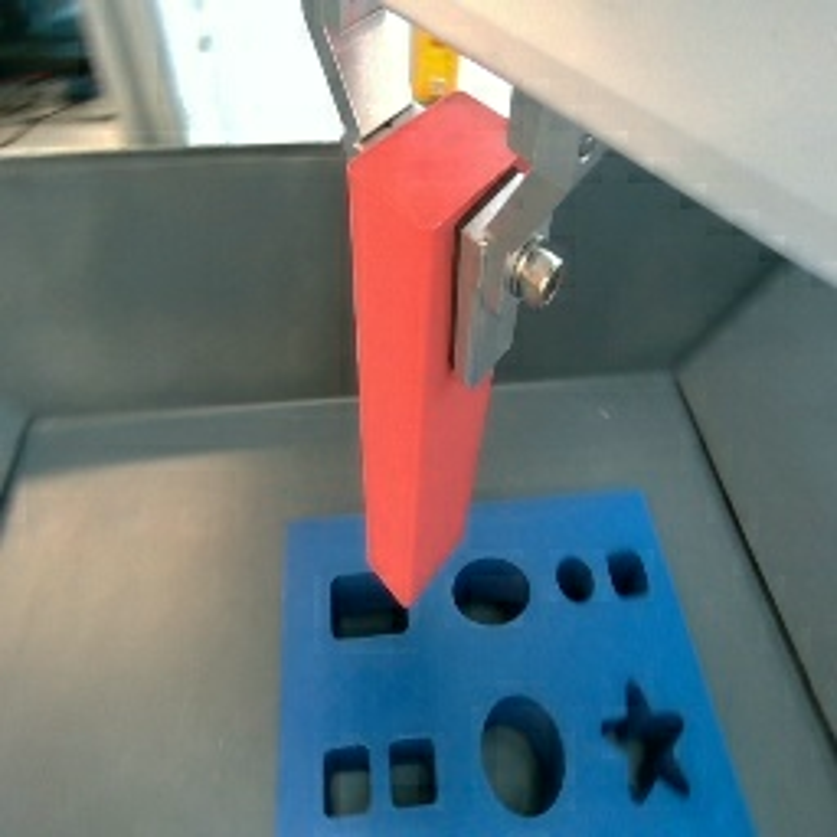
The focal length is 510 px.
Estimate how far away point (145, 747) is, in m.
0.291
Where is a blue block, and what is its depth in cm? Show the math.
Location: (531, 652)
Endpoints: (282, 665), (698, 665)
Size in the image = 698 - 282 = 416 px
Actual size ≈ 22.6 cm
Depth = focal length × actual size / size in the image = 510 × 22.6 / 416 = 27.7 cm
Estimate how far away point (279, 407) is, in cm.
41.0
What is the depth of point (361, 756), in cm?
26.5
